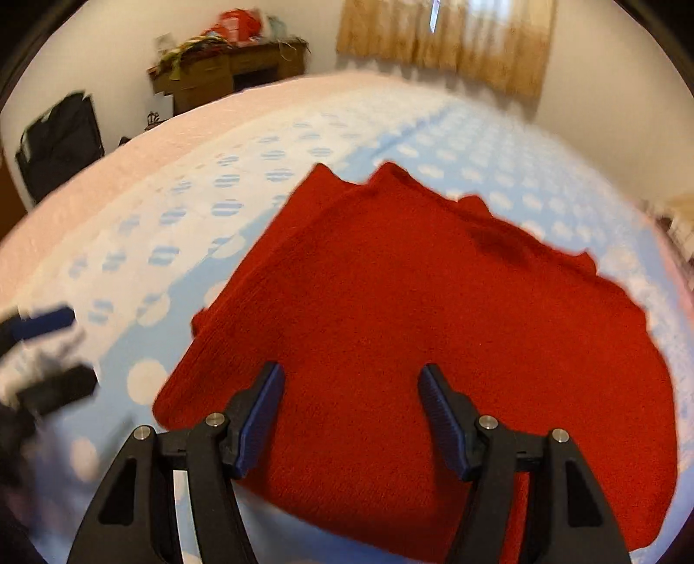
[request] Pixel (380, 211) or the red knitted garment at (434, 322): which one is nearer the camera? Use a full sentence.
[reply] The nearer to the camera, of pixel (380, 211) and the red knitted garment at (434, 322), is the red knitted garment at (434, 322).
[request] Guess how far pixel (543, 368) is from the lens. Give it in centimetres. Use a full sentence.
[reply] From where the picture was taken, pixel (543, 368) is about 12.3 centimetres away.
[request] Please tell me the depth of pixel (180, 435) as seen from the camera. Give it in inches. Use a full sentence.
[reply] Relative to the camera, pixel (180, 435) sits at a depth of 2.6 inches.
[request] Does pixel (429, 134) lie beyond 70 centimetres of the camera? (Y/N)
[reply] N
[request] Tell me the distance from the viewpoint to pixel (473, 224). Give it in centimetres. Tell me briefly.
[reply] The camera sees pixel (473, 224) at a depth of 19.8 centimetres.
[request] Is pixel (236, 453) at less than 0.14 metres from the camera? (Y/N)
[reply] Y
